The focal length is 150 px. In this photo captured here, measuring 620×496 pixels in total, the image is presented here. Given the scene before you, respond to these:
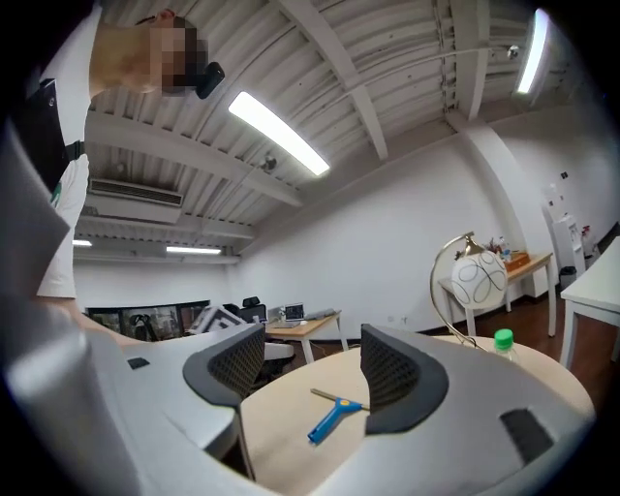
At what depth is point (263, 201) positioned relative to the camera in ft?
9.590

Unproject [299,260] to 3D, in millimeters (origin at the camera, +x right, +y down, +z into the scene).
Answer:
(-228, 255, 2909)

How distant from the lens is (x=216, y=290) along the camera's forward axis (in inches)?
162.43

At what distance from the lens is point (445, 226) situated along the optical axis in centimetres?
155.6

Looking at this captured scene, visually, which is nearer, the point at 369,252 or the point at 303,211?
the point at 369,252

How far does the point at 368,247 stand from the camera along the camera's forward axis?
7.133ft

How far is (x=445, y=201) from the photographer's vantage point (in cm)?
155.2

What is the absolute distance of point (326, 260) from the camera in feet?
8.435

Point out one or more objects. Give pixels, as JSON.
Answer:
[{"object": "squeegee", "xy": [333, 416]}]

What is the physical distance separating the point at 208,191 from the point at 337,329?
3.375 meters

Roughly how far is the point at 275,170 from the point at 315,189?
82.9cm

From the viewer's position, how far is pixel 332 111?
57.90 inches

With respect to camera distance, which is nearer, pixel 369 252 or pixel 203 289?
pixel 369 252

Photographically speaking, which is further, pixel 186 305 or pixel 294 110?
pixel 186 305

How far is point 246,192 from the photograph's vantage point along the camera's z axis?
8.133ft

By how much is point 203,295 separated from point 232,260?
1457mm

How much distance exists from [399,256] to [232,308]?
2.185 metres

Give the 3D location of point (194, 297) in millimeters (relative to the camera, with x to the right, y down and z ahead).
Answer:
(-3455, 1494, 3539)
